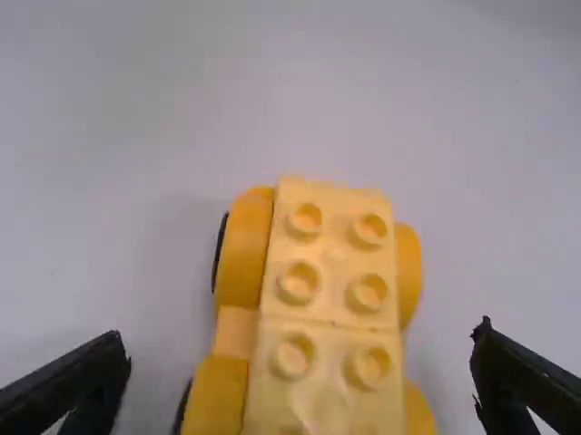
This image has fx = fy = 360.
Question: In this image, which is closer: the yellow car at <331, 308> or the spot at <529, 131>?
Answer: That's the yellow car at <331, 308>.

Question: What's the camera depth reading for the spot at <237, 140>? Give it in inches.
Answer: It's about 6.0 in away.

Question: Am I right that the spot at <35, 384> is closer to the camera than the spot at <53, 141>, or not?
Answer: yes

